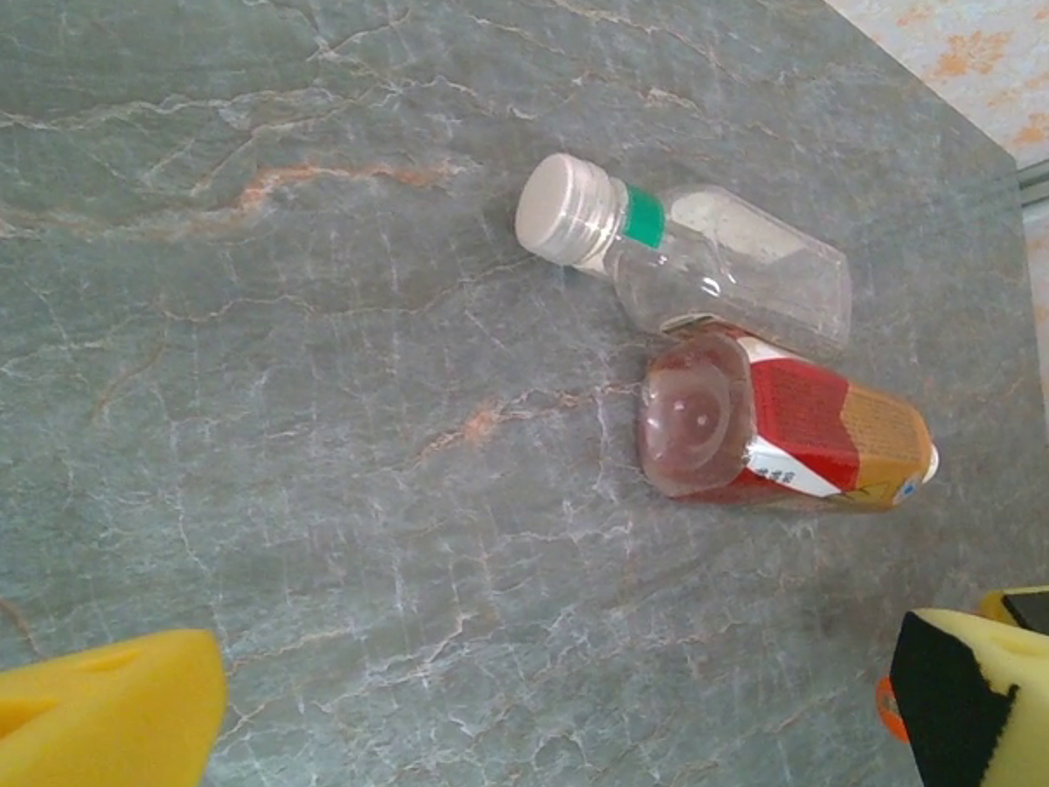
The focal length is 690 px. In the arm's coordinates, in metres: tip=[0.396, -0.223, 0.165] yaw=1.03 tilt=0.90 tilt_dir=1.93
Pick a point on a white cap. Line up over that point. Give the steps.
White cap: at (568, 209)
Spot straight below the gripper: (264, 587)
Offset right in the picture: about 0.086 m
Offset up in the picture: about 0.133 m
Picture right, in the arm's axes = (cos(yaw), sin(yaw)) = (cos(1.03), sin(1.03)) = (0.515, 0.857)
Picture up, in the arm's axes = (-sin(yaw), cos(yaw)) = (-0.857, 0.515)
Move = offset right * picture right + offset up * picture up = 0.086 * (0.515, 0.857) + 0.133 * (-0.857, 0.515) = (-0.070, 0.142) m
Goal = tip + move = (0.396, -0.223) + (-0.070, 0.142) = (0.326, -0.081) m
Distance to move = sqrt((-0.070)^2 + 0.142^2) = 0.158 m
Lined up before the move (within 0.02 m)? 0.158 >= 0.02, so no
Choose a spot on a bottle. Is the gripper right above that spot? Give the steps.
Bottle: at (692, 254)
Spot straight below the gripper: (264, 587)
Offset right in the picture: about 0.141 m
Offset up in the picture: about 0.127 m
Picture right, in the arm's axes = (cos(yaw), sin(yaw)) = (cos(1.03), sin(1.03)) = (0.515, 0.857)
Picture up, in the arm's axes = (-sin(yaw), cos(yaw)) = (-0.857, 0.515)
Move = offset right * picture right + offset up * picture up = 0.141 * (0.515, 0.857) + 0.127 * (-0.857, 0.515) = (-0.036, 0.186) m
Goal = tip + move = (0.396, -0.223) + (-0.036, 0.186) = (0.360, -0.037) m
Distance to move = sqrt((-0.036)^2 + 0.186^2) = 0.189 m
Lined up (within 0.02 m)? 0.189 >= 0.02, so no
